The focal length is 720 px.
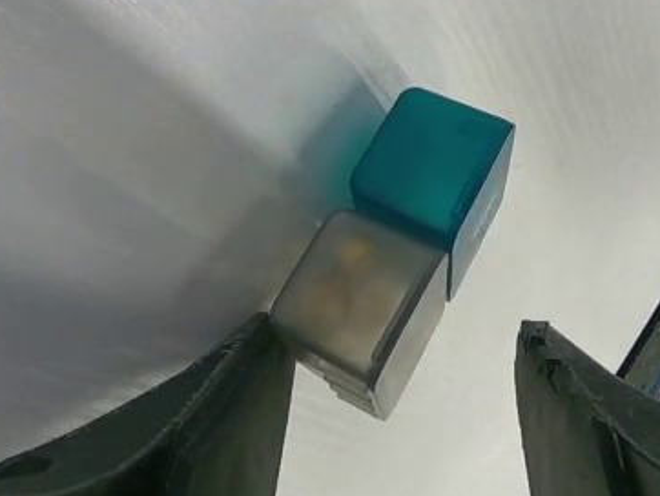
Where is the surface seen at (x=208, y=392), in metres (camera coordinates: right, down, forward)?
(-0.016, 0.020, 0.101)

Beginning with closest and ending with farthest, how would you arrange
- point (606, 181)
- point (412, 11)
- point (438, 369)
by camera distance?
point (412, 11)
point (438, 369)
point (606, 181)

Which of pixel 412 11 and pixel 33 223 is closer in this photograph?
pixel 33 223

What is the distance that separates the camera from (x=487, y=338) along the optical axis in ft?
0.75

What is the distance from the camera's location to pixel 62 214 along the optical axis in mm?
112

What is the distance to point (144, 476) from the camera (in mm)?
72

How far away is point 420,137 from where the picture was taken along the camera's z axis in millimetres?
133

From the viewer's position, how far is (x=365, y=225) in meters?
0.13

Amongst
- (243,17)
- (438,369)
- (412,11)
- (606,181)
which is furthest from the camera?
(606,181)

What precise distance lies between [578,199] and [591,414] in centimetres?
15.8

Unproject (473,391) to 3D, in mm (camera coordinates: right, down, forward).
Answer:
(48, 48, 238)

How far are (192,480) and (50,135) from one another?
0.174 ft

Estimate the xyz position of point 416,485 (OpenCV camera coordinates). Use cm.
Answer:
(2.9, 8.0, 23.8)

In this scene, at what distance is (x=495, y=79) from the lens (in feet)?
0.56

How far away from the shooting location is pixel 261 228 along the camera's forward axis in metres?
0.14

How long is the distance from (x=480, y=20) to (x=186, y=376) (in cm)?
10.2

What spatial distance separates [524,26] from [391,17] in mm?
48

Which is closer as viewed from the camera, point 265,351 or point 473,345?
point 265,351

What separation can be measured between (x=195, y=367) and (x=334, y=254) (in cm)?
3.3

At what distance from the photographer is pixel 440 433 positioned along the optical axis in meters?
0.23

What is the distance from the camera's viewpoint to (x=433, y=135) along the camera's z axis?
13.2 cm

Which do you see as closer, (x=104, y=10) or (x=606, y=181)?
(x=104, y=10)

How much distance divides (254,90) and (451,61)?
5.3 centimetres
